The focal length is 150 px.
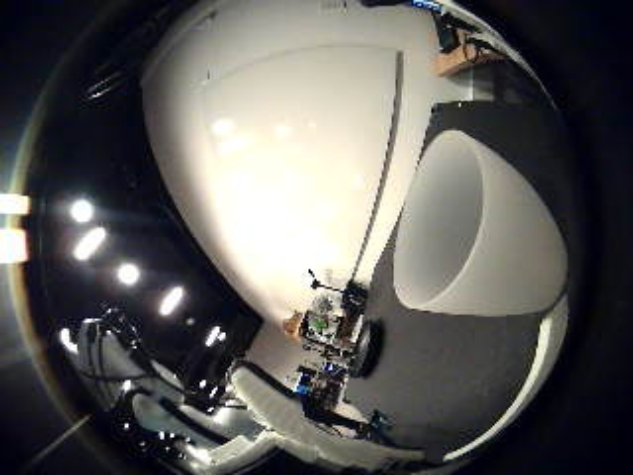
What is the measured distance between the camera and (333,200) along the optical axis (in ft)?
3.00

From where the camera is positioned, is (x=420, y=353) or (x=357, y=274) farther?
(x=357, y=274)

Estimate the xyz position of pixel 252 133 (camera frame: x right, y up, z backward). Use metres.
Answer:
(-0.375, 0.625, -0.784)

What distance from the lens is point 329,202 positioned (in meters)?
0.94

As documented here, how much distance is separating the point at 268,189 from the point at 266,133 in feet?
1.30

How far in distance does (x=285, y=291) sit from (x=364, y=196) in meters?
1.97

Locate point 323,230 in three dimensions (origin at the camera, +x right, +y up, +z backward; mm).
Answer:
(78, 31, -1122)

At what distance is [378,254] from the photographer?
1.06 meters

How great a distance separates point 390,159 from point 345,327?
5.408 feet

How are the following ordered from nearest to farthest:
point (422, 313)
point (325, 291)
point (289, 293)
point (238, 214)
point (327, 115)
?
point (422, 313) < point (327, 115) < point (238, 214) < point (325, 291) < point (289, 293)

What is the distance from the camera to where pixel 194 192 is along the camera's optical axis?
4.850 ft

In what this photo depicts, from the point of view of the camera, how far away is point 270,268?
6.246 feet

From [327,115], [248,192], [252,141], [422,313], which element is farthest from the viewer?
[248,192]

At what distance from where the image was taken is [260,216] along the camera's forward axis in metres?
1.30

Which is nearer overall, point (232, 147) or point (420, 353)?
point (420, 353)

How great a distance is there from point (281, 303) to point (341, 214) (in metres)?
2.56

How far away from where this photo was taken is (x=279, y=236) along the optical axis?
1.38 metres

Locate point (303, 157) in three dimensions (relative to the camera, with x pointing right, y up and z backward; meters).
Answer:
(-0.052, 0.432, -0.787)

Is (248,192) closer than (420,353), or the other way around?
(420,353)

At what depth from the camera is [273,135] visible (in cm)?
75.3

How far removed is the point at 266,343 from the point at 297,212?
7.12m

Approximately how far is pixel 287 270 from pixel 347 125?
5.114 feet

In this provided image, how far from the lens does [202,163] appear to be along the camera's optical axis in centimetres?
111.9
